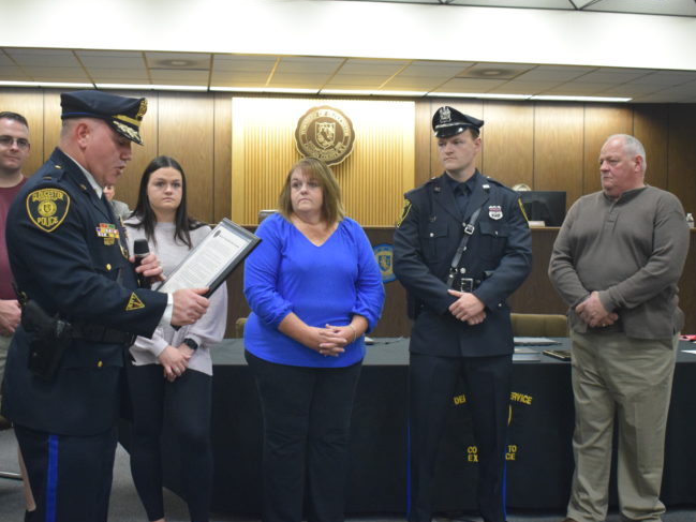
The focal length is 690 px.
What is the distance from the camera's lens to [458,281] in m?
2.87

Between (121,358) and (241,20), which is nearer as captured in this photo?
(121,358)

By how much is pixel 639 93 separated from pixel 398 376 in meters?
7.91

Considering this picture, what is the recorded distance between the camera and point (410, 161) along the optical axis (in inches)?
375

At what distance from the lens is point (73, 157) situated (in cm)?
174

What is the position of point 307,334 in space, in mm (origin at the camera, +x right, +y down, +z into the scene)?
(-155, 282, 2614)

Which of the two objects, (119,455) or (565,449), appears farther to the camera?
(119,455)

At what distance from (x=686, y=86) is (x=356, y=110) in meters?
4.29

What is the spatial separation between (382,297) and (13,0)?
19.7 feet

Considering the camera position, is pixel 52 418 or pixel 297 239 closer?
pixel 52 418

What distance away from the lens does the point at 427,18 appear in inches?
300

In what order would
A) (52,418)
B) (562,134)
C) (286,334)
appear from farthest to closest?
(562,134)
(286,334)
(52,418)

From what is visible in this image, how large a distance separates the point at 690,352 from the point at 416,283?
1.65 m

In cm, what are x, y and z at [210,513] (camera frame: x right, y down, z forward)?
(-64, 118, 318)

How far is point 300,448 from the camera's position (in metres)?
2.71

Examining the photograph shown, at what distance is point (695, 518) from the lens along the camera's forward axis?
323 centimetres

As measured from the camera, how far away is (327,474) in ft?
8.99

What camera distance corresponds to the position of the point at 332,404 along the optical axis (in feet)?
8.92

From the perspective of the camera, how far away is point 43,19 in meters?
6.90

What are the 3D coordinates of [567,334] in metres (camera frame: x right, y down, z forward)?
(1.37, 0.46, 4.33)

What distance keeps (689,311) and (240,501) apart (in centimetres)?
466

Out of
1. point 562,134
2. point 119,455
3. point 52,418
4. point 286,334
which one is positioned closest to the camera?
point 52,418

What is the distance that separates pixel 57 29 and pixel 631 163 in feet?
19.8
